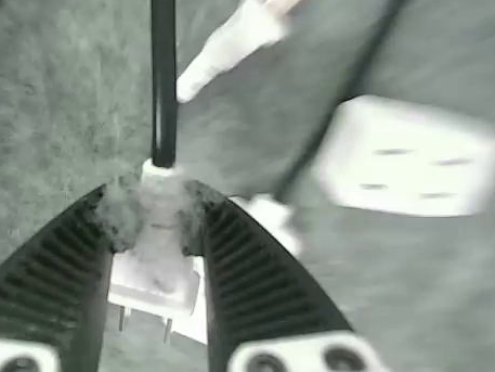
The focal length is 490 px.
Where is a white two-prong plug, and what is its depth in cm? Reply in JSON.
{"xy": [155, 271], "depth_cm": 11.8}
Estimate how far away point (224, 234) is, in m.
0.11
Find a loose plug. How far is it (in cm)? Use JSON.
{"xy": [251, 38], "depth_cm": 13.3}
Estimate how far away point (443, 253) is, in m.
0.18
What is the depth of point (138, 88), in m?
0.15
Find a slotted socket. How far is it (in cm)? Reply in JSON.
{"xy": [408, 155], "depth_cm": 13.9}
